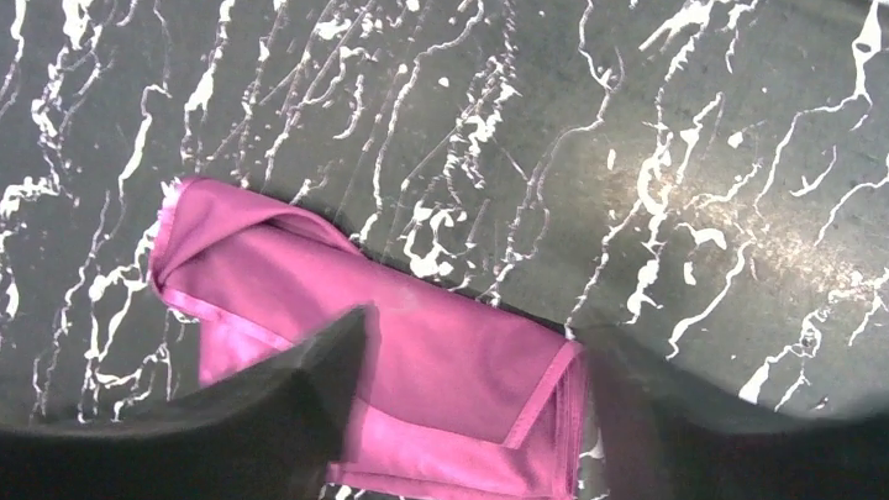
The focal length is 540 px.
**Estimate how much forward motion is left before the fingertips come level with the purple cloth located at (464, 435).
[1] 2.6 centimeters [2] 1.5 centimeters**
1

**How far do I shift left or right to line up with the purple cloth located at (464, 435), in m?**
0.010 meters left.

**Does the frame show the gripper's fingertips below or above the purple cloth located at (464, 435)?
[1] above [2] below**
1

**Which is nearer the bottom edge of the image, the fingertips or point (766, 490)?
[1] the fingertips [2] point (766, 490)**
2

